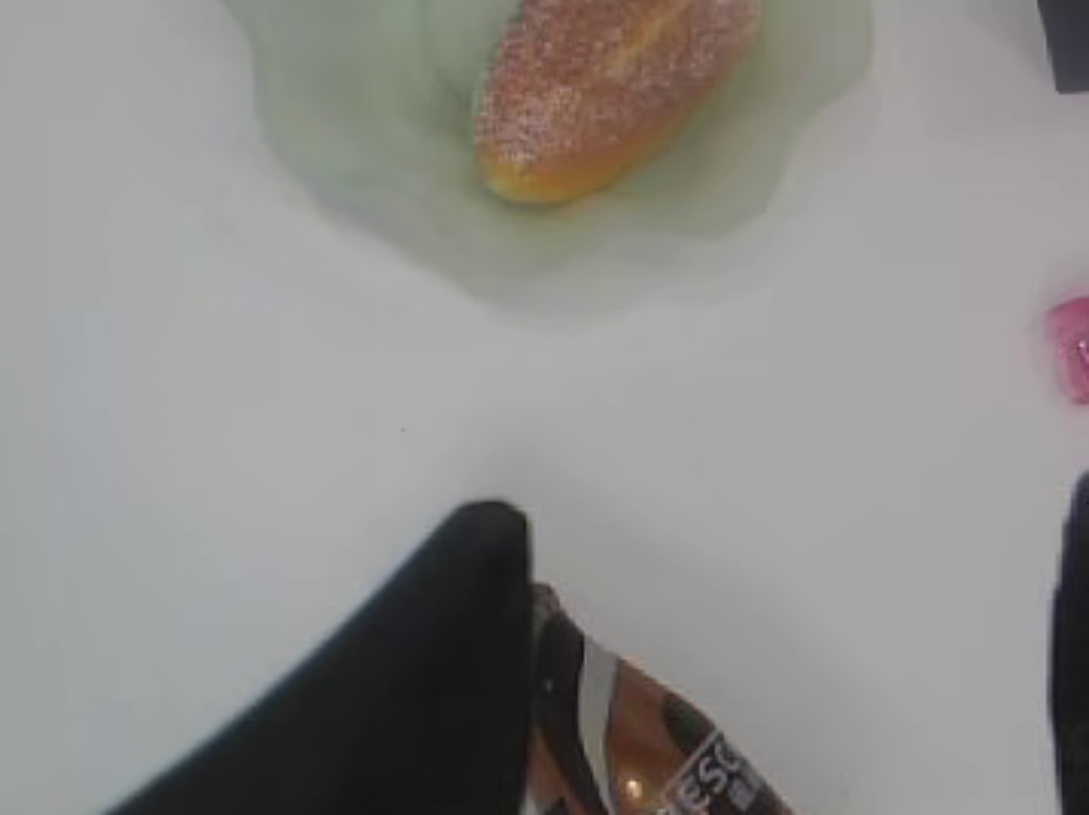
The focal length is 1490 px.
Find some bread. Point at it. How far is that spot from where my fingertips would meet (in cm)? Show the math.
Where the fingertips would meet: at (797, 604), depth ≈ 12.0 cm
Bread: at (634, 31), depth ≈ 47.9 cm
Ahead = object depth - fingertip depth = 47.9 - 12.0 = 35.9 cm
Right of the fingertips ≈ -4.5 cm
Down from the fingertips ≈ -8.9 cm
Straight-line distance = √(ahead² + right² + down²) = √(35.9² + (-4.5)² + (-8.9)²) = 37.3 cm
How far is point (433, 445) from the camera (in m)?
0.49
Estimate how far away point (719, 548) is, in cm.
49.5
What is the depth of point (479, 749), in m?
0.10
